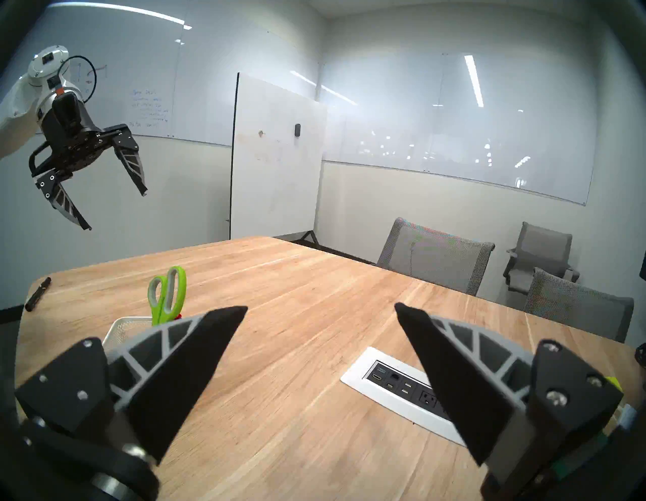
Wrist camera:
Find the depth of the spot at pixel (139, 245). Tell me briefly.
The z-distance from the camera to the spot at pixel (139, 245) is 184.2 centimeters.
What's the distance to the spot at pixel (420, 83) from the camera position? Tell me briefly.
The spot at pixel (420, 83) sits 226.6 centimeters from the camera.
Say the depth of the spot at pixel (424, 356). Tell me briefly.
The range from the camera to the spot at pixel (424, 356) is 8.7 centimeters.
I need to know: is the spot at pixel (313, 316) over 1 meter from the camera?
No.
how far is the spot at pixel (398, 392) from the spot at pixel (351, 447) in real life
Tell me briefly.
Straight-line distance, the spot at pixel (351, 447) to the spot at pixel (398, 392): 13.6 centimeters.
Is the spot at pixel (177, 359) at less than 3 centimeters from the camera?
No.
